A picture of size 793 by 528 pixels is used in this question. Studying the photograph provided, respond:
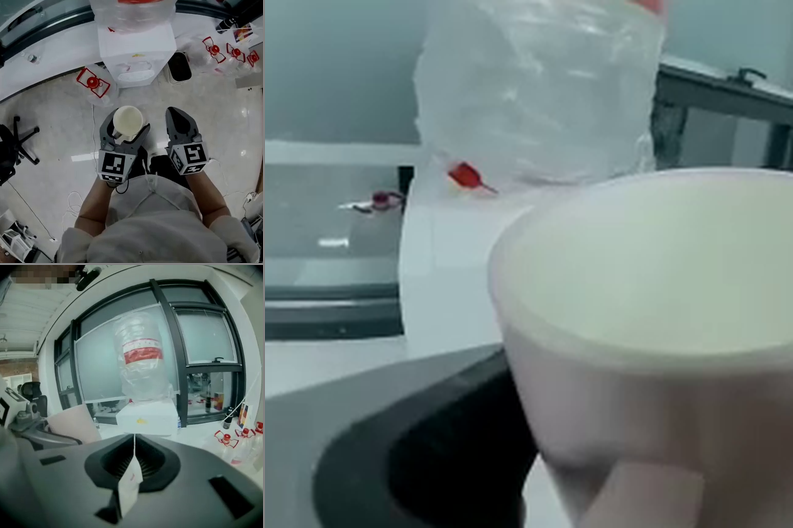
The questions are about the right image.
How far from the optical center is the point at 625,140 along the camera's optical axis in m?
0.376

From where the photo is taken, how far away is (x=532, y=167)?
1.149 feet

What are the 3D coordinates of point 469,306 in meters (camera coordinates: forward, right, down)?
(0.320, -0.047, 0.034)

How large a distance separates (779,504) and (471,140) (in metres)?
0.334

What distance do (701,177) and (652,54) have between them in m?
0.293

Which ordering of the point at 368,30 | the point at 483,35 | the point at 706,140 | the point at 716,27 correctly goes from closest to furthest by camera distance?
the point at 483,35 < the point at 368,30 < the point at 716,27 < the point at 706,140

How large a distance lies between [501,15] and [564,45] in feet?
0.187

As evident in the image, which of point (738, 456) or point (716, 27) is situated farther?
point (716, 27)

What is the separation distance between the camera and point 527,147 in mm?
335

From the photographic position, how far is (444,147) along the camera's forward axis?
0.360m

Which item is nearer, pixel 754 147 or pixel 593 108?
pixel 593 108

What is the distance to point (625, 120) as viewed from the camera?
35.4 cm

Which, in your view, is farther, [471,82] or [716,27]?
[716,27]

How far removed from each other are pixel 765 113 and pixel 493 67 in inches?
43.13

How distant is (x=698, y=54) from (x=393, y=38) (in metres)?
0.809

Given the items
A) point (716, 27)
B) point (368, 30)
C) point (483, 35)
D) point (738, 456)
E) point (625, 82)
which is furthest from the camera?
point (716, 27)

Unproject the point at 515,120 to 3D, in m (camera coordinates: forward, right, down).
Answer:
(0.315, -0.017, -0.120)

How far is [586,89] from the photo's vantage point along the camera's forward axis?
0.307m

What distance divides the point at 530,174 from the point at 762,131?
131.9cm

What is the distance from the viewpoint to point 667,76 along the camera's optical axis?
831 mm

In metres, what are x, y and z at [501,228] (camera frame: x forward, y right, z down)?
(0.340, -0.025, -0.030)

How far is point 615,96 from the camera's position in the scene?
12.78 inches

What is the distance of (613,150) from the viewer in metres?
0.373
